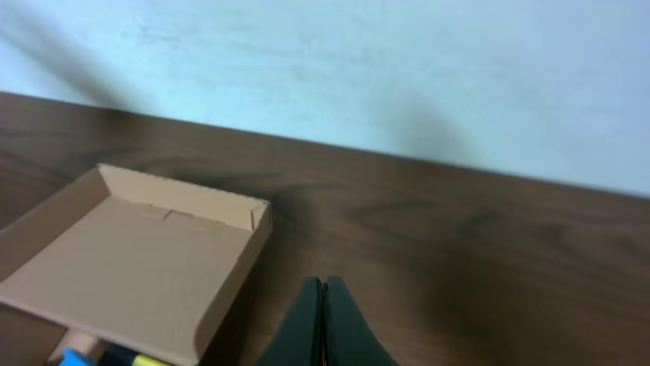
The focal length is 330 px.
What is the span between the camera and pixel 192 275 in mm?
286

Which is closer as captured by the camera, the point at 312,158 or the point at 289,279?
the point at 289,279

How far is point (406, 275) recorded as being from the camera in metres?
0.361

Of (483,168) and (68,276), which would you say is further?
(483,168)

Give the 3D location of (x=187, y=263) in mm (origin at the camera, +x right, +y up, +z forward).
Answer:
(-121, -74, 294)

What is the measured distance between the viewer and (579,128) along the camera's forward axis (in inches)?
14.44

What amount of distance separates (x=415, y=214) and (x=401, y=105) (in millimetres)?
135

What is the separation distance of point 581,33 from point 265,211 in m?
0.335

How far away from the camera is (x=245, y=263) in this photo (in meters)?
0.287

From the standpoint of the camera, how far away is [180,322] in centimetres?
25.1

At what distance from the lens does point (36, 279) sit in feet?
0.885

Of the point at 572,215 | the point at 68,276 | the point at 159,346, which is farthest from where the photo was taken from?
the point at 572,215

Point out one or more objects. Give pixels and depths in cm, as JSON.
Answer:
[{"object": "box", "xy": [152, 254], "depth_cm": 30.0}]

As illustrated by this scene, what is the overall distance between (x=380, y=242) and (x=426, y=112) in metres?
0.168

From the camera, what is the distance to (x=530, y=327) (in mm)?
323

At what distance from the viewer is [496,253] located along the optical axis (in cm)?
37.1

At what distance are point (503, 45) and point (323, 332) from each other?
35.1cm

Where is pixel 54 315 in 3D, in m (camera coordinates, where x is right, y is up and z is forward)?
(-0.206, -0.103, 0.252)
